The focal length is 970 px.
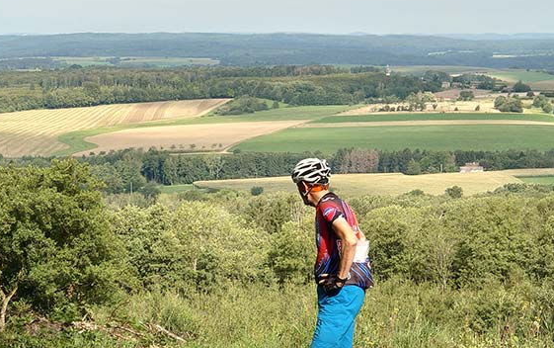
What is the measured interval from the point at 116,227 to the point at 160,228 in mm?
3068

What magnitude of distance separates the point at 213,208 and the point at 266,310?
151 feet

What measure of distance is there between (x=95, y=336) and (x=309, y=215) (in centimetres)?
6178

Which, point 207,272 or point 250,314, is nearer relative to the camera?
point 250,314

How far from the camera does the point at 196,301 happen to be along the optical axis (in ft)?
82.2

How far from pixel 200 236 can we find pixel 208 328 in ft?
158

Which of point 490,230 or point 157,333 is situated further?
point 490,230

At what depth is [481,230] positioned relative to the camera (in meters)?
51.7

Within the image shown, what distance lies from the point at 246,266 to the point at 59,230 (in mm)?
23162

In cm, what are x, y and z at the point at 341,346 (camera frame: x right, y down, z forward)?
(44, 119, 674)

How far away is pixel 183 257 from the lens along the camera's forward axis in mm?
57089

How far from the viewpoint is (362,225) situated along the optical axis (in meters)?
57.3

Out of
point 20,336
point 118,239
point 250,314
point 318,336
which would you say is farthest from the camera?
point 118,239

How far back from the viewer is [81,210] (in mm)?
33316

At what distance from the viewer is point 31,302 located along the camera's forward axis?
3131 cm

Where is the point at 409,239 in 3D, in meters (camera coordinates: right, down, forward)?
(7.13, 3.55, 52.98)

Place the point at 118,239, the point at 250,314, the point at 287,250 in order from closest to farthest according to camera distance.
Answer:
the point at 250,314 → the point at 118,239 → the point at 287,250

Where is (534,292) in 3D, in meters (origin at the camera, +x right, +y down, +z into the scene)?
(10.49, 4.81, 40.22)

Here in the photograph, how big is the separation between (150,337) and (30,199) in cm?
2367

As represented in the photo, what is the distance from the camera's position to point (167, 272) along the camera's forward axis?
2207 inches

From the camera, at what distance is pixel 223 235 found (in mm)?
60310

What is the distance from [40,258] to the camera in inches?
1266

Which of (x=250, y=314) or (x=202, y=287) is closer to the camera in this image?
(x=250, y=314)
